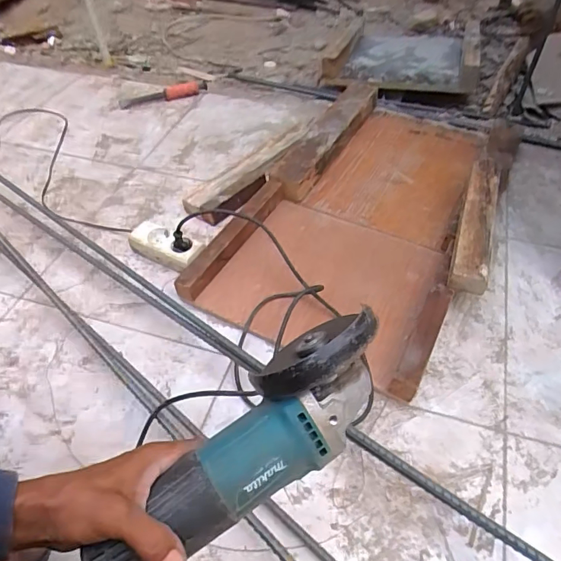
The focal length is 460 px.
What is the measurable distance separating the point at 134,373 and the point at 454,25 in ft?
5.429

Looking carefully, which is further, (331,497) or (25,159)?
(25,159)

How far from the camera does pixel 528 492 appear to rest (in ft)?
1.900

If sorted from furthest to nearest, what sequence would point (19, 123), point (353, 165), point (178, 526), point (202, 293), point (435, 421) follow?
point (19, 123), point (353, 165), point (202, 293), point (435, 421), point (178, 526)

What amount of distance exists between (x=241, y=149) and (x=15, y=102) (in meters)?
0.787

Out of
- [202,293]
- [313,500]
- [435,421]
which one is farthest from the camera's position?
[202,293]

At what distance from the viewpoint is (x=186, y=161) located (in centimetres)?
110.7

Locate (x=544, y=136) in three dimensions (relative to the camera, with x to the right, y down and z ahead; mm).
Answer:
(622, -339, 1092)

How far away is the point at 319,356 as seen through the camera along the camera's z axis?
0.325 m

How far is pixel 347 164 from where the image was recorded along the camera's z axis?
1.022m

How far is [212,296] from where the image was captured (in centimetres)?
78.4

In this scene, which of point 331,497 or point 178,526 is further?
point 331,497

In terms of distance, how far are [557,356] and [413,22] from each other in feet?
4.985

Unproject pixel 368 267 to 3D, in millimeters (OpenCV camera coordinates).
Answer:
(160, -24, 842)

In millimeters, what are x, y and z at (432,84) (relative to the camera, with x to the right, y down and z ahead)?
(413, -533, 1260)

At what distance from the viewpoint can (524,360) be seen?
0.705m

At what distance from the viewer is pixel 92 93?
1282mm

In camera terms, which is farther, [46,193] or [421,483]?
[46,193]

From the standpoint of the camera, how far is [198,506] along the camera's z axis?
324mm

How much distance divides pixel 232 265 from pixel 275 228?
0.134 metres

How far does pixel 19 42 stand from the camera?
1793 mm

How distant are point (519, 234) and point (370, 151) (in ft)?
1.204

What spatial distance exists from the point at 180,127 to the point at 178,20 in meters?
1.018
